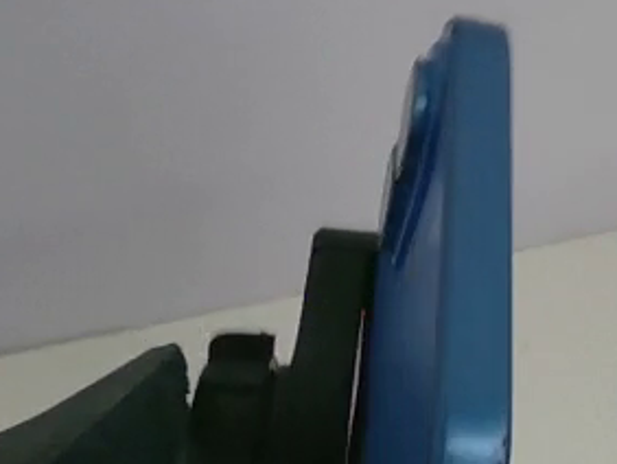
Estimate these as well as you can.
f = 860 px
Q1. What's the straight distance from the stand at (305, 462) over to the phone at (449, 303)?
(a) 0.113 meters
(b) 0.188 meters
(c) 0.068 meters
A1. c

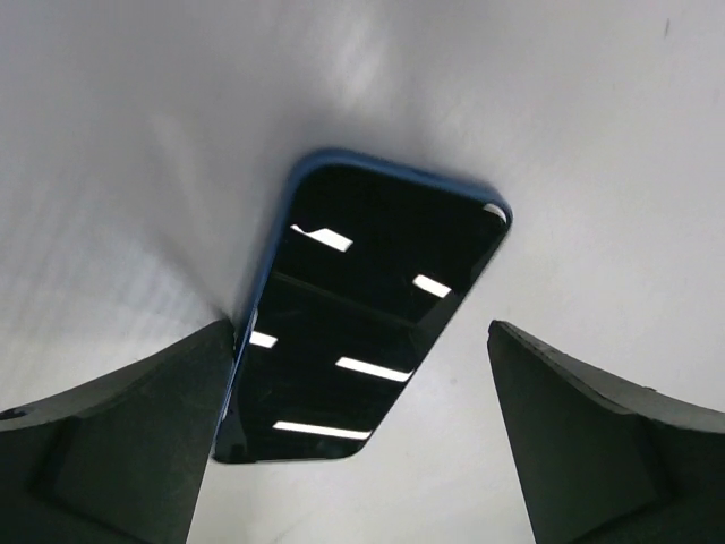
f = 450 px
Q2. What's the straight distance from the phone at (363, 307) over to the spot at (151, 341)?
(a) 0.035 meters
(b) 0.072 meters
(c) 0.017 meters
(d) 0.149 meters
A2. b

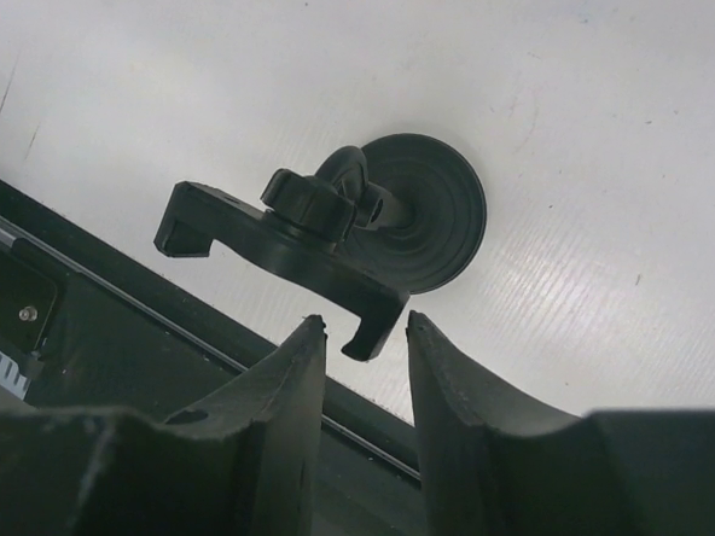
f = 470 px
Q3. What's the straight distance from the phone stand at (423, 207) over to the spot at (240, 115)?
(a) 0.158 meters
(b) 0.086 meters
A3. a

